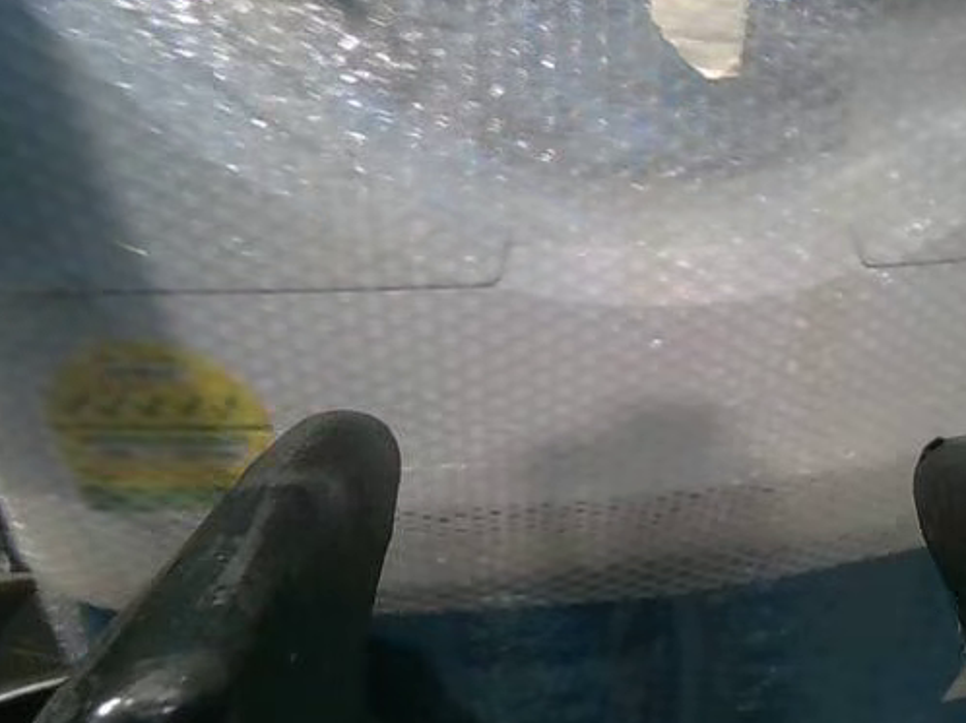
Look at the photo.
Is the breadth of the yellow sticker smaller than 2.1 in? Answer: No
